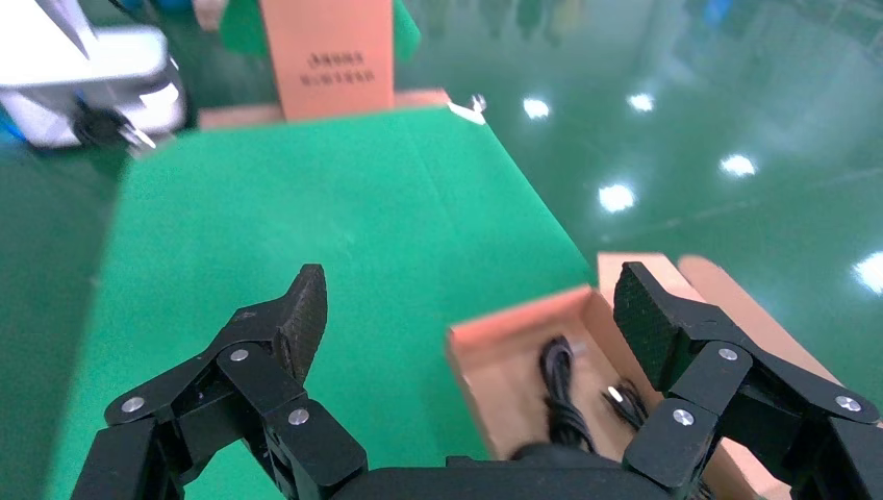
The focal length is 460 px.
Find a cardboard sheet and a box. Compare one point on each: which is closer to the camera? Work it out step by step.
Cardboard sheet: at (325, 57), depth ≈ 131.2 cm
Box: at (489, 359), depth ≈ 49.3 cm
Comparison: 49.3 < 131.2
Answer: box
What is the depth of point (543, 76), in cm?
198.5
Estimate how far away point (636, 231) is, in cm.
132.3
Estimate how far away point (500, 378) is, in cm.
47.9
